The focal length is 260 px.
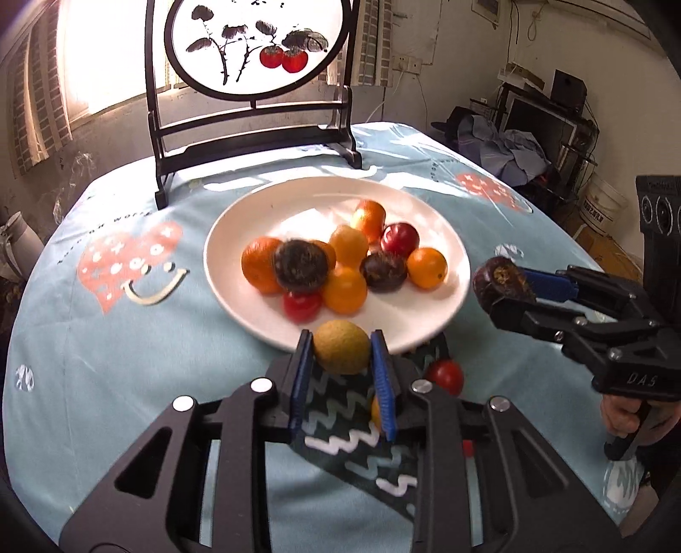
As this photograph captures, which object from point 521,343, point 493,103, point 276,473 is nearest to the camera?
point 276,473

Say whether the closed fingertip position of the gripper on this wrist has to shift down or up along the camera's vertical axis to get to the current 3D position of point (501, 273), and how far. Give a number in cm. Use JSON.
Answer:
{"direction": "up", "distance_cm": 3.3}

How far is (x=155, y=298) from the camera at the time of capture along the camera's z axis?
0.671ft

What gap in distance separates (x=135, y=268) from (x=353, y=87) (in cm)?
108.6

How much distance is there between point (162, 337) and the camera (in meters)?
0.179

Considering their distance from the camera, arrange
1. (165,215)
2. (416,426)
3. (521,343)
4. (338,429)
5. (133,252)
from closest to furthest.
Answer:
(416,426), (338,429), (521,343), (133,252), (165,215)

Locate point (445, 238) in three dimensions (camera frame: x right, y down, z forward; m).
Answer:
(0.115, -0.035, 0.270)

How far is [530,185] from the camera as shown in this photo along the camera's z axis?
0.788m

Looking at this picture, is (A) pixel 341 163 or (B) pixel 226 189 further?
(A) pixel 341 163

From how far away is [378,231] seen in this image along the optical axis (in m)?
0.257

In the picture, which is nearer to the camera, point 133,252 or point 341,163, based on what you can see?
point 133,252

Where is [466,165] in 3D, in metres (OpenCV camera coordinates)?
(0.277, -0.230, 0.495)

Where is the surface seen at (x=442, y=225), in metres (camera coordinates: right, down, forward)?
(0.116, -0.051, 0.278)

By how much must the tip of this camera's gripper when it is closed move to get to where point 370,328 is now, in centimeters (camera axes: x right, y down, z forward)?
(2.4, 1.2, 7.4)

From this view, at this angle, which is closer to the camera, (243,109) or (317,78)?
(243,109)

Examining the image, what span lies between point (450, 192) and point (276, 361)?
1.273 ft

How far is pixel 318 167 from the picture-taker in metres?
0.417

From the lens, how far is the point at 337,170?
42.1 cm

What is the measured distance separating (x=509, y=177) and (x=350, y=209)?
2.958ft

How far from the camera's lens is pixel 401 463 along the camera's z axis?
0.137m

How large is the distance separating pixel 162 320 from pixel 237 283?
0.264 ft

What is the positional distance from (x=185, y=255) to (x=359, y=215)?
191 millimetres

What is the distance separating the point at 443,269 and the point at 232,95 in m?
0.407

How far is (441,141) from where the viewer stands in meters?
1.163

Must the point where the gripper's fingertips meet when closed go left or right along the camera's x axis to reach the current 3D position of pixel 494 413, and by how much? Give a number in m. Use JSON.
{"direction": "right", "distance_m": 0.045}

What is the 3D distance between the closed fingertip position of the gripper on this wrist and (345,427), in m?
0.077

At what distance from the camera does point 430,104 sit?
1.112 m
